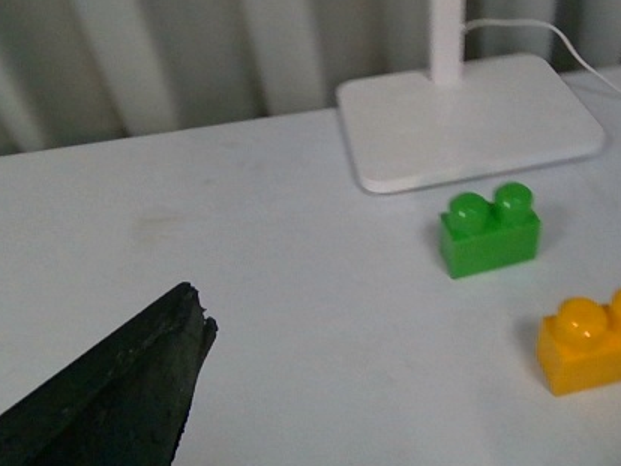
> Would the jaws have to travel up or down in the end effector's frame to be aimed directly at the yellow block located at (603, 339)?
Down
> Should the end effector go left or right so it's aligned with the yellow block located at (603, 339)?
Right
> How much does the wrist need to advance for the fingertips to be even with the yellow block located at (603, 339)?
0.167 metres
